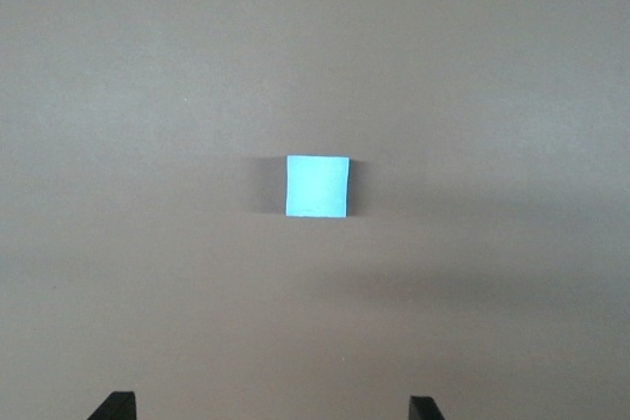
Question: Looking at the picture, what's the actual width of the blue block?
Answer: 5.8 cm

